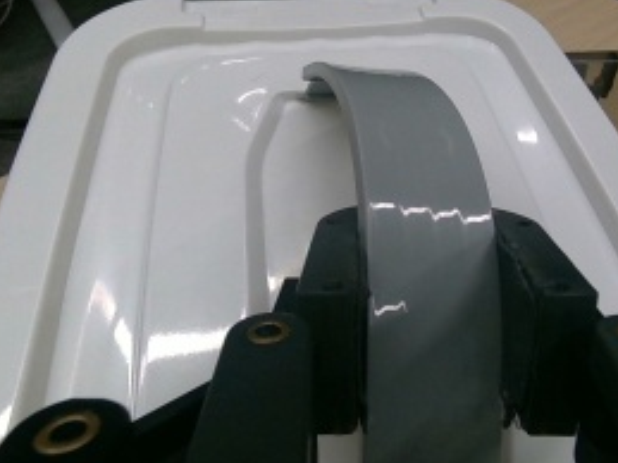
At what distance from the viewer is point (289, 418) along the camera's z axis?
0.056 metres

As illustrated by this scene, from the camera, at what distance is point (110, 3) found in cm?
176.2

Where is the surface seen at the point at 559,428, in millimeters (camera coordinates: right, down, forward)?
(38, 30, 73)

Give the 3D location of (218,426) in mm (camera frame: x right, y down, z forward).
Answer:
(-9, 20, 56)

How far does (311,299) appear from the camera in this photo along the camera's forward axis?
0.074 m

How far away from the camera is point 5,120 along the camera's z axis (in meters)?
1.429

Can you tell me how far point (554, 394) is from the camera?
7.2 cm

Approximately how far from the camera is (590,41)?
1.511 feet

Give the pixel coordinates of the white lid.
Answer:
[163,180]

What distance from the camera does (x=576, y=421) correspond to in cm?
7.3

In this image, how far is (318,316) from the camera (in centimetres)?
7.5
